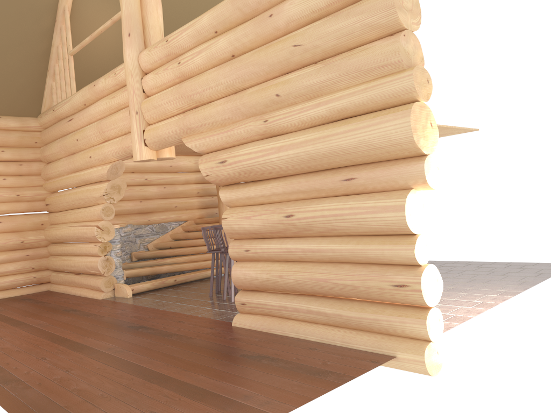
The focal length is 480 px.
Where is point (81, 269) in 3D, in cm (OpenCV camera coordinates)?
(-429, 140, 1055)

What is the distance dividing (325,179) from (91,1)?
8.85 metres

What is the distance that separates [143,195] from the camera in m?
12.0

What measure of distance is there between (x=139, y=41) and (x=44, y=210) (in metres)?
6.06

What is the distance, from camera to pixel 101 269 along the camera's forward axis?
9857 mm

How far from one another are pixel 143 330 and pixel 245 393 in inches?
123

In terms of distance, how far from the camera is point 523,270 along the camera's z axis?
8.74 metres

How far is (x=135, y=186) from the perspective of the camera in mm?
11928

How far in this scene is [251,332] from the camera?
20.1ft

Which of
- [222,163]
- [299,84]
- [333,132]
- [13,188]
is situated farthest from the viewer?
[13,188]

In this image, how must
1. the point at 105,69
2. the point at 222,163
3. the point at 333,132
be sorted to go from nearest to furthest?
the point at 333,132 → the point at 222,163 → the point at 105,69

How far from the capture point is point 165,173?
1252 centimetres

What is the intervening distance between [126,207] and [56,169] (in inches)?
71.8

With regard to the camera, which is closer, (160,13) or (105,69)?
(160,13)

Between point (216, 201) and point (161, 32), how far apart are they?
225 inches

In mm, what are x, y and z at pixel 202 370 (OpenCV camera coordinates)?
(-742, 1654, 4818)

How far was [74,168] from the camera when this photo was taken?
34.7 ft

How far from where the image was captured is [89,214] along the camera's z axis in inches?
405

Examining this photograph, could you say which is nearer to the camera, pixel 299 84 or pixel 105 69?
pixel 299 84

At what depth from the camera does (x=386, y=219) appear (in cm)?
474

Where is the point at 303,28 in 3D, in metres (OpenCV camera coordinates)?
(0.33, -2.06, 5.51)

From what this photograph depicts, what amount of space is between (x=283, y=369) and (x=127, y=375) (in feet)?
5.30

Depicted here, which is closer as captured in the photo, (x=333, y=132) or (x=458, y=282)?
(x=333, y=132)
